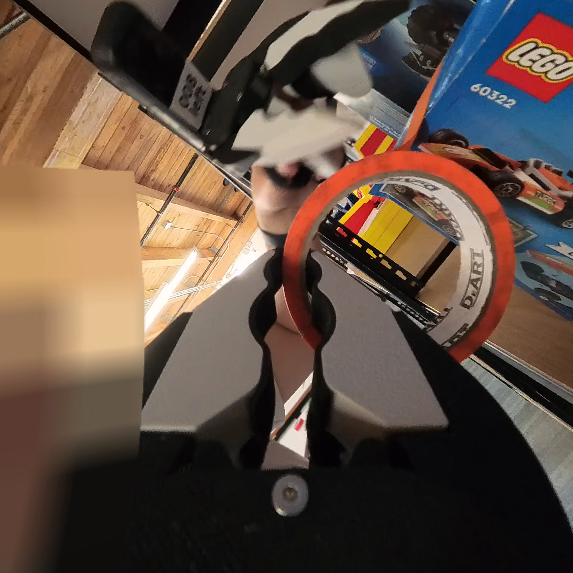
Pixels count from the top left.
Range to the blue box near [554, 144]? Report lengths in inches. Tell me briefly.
3.7 inches, roughly.
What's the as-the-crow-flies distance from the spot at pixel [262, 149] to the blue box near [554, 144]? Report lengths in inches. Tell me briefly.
5.4 inches or so.
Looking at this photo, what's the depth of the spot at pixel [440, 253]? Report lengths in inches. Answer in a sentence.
I'd estimate 22.2 inches.
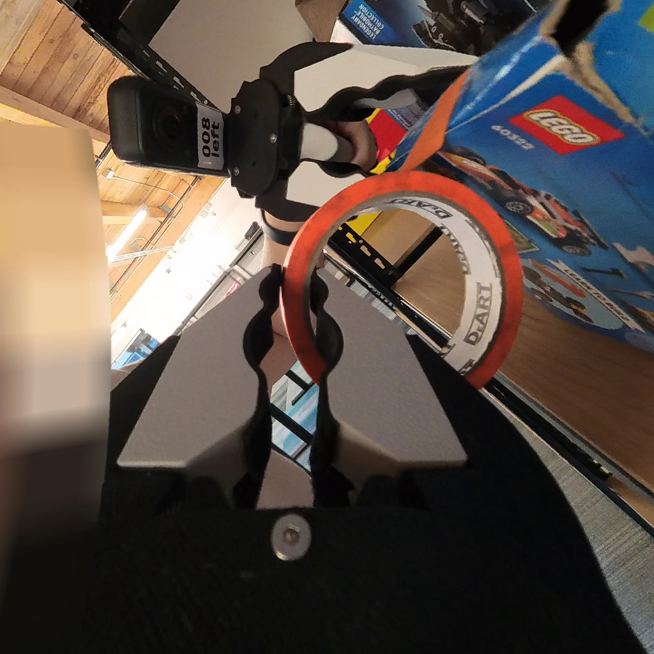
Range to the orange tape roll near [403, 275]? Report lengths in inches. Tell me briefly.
21.4 inches, roughly.
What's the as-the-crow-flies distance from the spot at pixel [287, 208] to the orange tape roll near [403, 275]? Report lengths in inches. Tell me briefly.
14.0 inches or so.
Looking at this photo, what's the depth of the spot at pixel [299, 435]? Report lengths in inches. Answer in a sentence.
I'd estimate 125.8 inches.
